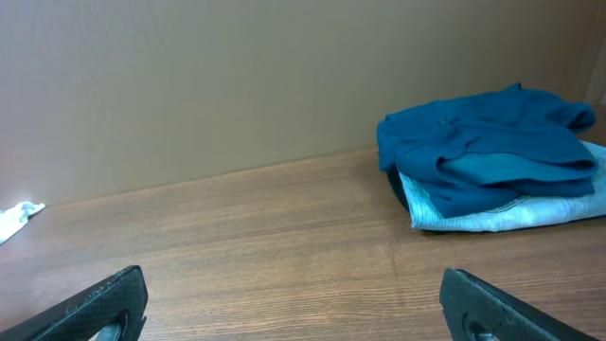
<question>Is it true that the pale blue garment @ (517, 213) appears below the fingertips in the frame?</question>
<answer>no</answer>
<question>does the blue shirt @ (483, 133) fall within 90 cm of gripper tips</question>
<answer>yes</answer>
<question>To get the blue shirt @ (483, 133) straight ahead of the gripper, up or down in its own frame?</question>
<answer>down</answer>
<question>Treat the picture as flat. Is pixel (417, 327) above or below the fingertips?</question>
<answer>below</answer>
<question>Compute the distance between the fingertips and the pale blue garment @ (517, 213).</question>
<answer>33.9 cm</answer>
